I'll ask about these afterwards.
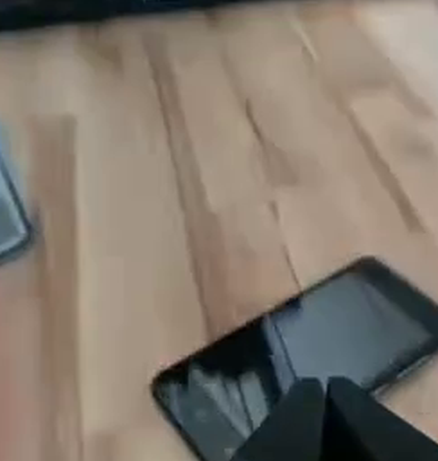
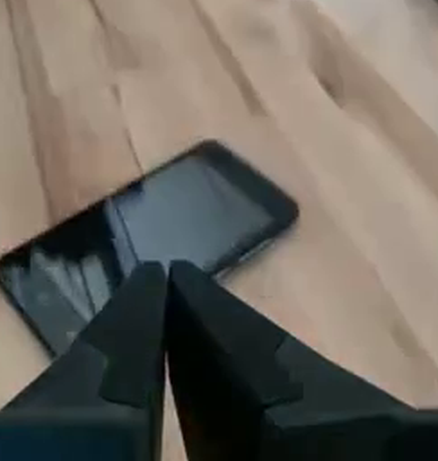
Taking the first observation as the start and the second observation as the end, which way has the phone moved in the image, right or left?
left

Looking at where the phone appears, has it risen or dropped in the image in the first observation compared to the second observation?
dropped

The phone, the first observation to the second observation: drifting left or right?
left

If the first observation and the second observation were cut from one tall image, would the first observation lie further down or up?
up

